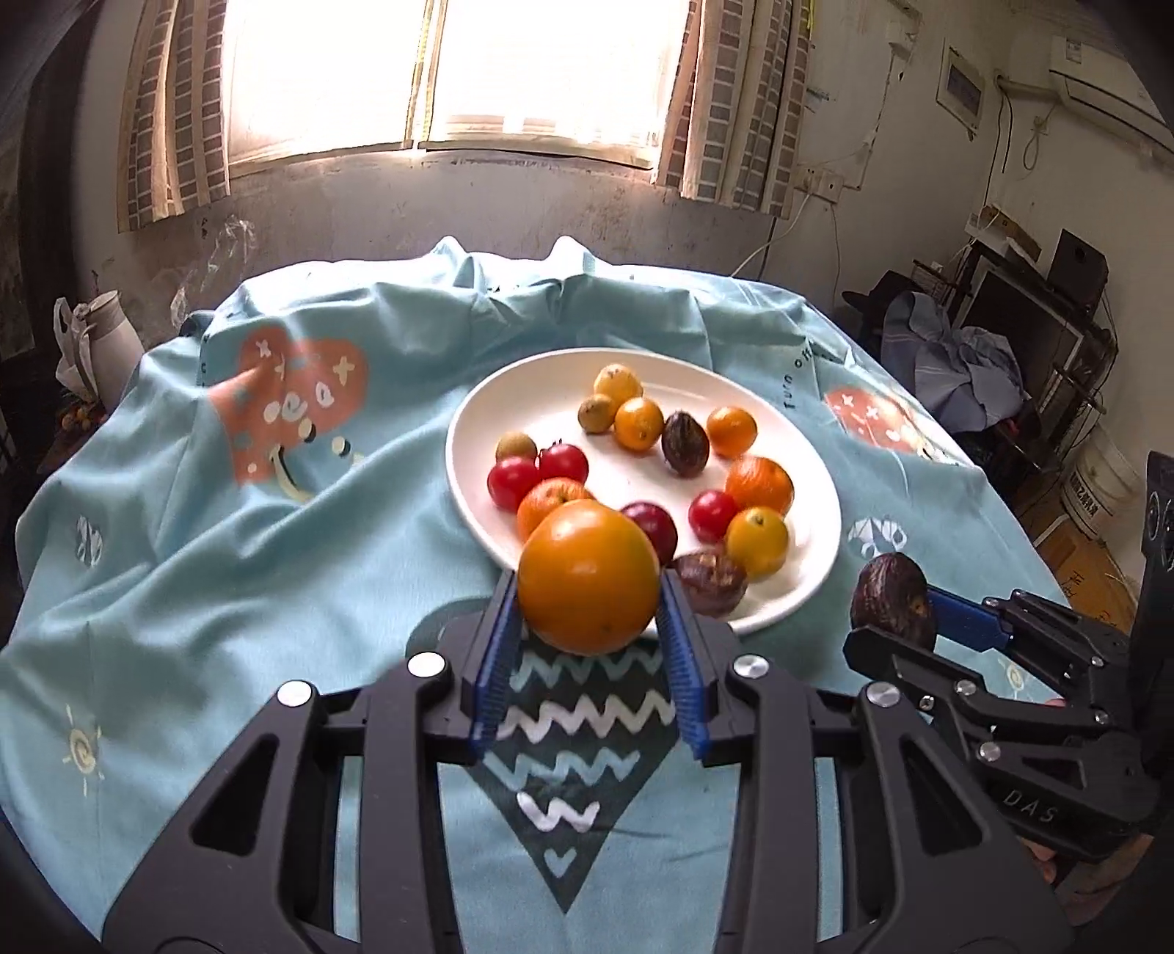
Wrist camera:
Query: The dark passion fruit at (682, 439): how wide?
Result: 39 mm
Query: For a two-finger grasp, how wide is the orange fruit at (588, 568)?
Result: 35 mm
Query: What's nearer the camera in this picture, the orange fruit at (588, 568) or the white plate?
Result: the orange fruit
Query: Compute the norm of the vector from the white plate at (536, 395) to the dark passion fruit at (682, 439).
Result: 112 mm
